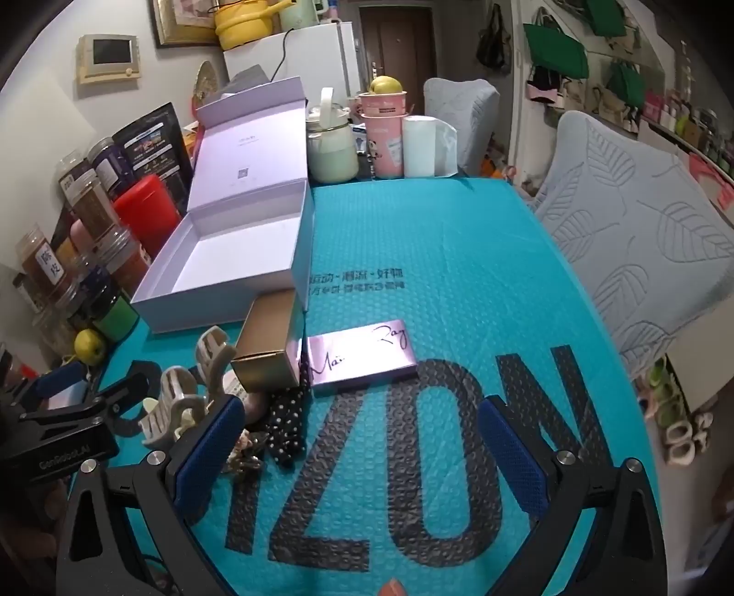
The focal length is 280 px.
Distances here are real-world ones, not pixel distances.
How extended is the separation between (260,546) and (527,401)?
243mm

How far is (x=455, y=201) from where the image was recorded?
406mm

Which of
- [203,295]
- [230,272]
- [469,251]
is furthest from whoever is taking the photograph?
[230,272]

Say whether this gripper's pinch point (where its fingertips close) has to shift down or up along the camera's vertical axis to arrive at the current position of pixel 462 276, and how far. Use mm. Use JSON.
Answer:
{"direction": "up", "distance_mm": 77}

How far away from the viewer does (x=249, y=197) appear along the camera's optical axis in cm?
40.3

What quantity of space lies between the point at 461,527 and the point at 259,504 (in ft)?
0.49

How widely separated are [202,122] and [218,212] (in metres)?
0.25

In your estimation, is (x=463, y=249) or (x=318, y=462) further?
(x=463, y=249)

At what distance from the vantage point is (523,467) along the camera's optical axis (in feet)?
0.23

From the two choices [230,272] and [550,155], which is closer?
[230,272]

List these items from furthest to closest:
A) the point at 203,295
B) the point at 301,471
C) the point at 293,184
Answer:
the point at 293,184 > the point at 203,295 > the point at 301,471

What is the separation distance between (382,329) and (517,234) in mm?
251

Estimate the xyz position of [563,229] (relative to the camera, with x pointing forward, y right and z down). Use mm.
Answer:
(385, 352, -147)

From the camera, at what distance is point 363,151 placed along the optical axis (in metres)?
0.62

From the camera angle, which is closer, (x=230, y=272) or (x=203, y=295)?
(x=203, y=295)

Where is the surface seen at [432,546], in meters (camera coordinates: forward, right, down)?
(0.139, 0.049, 0.159)

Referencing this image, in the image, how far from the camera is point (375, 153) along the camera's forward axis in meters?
0.48

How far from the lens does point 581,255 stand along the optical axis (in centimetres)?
34.0

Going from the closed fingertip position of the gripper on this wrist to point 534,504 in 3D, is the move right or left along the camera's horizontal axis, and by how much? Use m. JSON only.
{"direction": "right", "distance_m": 0.050}

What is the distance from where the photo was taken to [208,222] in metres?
0.42

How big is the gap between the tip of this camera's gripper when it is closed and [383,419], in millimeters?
96

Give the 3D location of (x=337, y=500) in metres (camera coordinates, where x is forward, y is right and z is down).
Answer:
(0.171, -0.017, 0.136)

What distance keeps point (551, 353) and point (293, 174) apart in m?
0.42

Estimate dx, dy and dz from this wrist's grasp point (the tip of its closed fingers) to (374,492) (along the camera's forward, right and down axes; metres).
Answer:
(0.044, 0.008, 0.092)

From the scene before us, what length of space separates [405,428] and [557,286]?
241mm

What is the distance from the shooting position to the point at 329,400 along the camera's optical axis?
227 mm

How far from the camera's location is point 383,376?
225 mm
